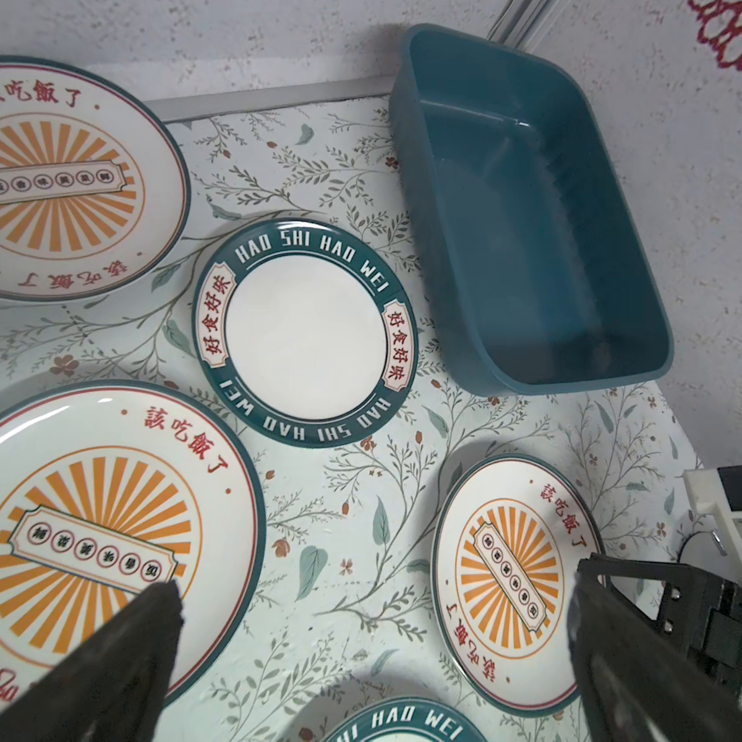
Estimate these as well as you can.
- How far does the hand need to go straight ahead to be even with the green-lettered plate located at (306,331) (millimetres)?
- About 258mm.
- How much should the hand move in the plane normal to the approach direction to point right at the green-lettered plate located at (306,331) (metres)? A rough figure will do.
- 0.05m left and 0.04m down.
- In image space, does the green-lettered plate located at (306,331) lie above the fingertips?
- Yes.
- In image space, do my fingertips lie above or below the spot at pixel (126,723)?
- Above.
